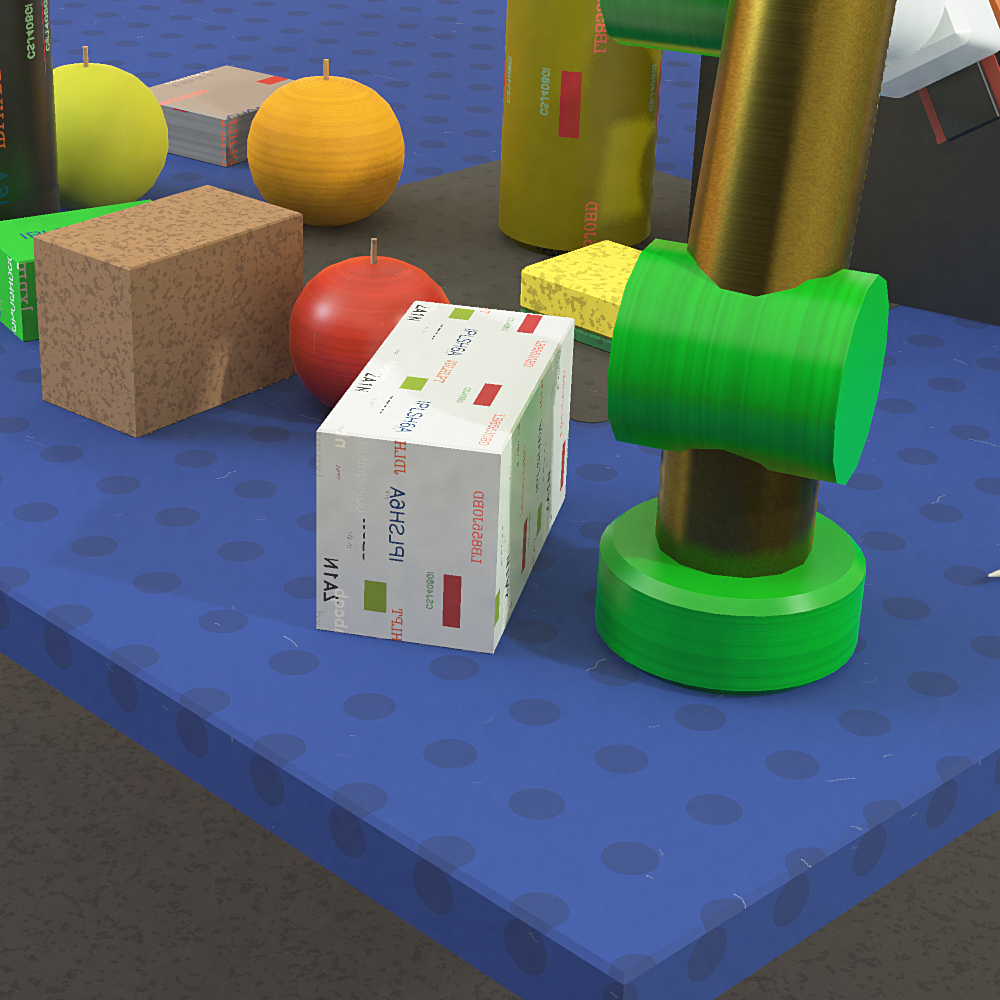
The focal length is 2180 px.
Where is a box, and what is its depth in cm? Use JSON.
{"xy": [167, 307], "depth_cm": 85.1}
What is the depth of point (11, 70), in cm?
96.9
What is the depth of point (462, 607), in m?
0.709
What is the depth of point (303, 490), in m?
0.823
